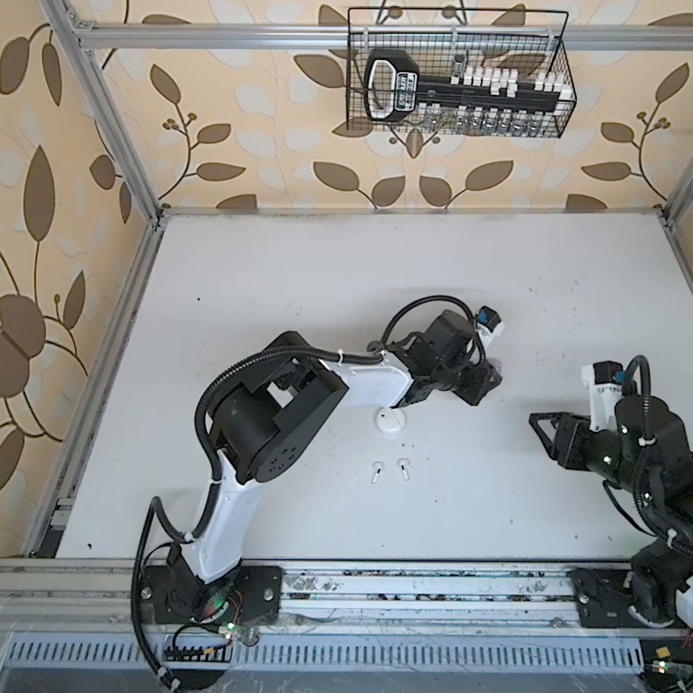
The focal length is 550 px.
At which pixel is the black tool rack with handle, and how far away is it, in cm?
(395, 87), 84.7 cm
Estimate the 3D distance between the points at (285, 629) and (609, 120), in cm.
103.7
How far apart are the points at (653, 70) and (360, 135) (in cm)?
56.0
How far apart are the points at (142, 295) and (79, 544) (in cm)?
46.6
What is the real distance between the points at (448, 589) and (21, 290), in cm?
76.9
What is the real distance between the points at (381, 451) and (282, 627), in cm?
27.6
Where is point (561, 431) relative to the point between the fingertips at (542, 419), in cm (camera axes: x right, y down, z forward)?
-0.2, -0.8, -8.7
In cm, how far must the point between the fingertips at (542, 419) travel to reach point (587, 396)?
10.3
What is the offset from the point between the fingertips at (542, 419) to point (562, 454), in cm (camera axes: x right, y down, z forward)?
-0.7, 1.6, -10.6
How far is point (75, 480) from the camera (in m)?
0.88
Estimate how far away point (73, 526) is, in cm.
82.5
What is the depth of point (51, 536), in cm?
83.2
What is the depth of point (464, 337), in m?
0.77
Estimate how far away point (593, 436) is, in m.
0.70
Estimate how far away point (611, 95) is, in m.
1.03
